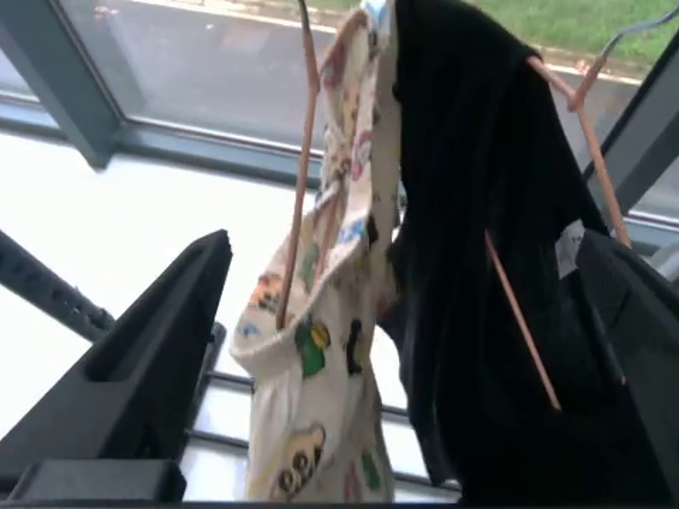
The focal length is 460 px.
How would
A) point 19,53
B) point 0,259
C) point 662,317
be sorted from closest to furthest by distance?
1. point 662,317
2. point 0,259
3. point 19,53

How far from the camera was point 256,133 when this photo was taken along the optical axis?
136.1 centimetres

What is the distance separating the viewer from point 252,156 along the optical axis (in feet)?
4.603

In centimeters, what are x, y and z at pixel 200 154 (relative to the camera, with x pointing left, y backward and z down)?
(41.8, -140.7, -30.2)

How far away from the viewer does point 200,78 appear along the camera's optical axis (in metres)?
1.223

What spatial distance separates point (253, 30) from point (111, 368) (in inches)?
42.53

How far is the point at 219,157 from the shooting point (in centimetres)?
140.3

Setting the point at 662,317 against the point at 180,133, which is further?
the point at 180,133

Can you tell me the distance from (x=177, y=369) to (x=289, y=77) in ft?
3.655

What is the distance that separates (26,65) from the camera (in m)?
1.101

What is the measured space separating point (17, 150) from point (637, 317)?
1.769m

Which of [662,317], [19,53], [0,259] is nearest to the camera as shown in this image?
[662,317]

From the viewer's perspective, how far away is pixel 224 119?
4.394 feet

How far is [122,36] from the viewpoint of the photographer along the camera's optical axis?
1.162 m

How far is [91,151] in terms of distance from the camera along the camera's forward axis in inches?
53.78

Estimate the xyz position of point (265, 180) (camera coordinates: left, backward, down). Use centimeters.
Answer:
(22.8, -143.7, -23.1)

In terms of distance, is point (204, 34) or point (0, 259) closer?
point (0, 259)

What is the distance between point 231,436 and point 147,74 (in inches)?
37.98

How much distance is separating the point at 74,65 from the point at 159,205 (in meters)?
0.414

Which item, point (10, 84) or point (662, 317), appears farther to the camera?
point (10, 84)

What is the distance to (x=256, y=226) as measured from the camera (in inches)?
53.60

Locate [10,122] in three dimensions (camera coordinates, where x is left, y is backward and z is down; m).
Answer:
(1.027, -1.478, -0.414)

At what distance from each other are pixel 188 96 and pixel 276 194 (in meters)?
0.363
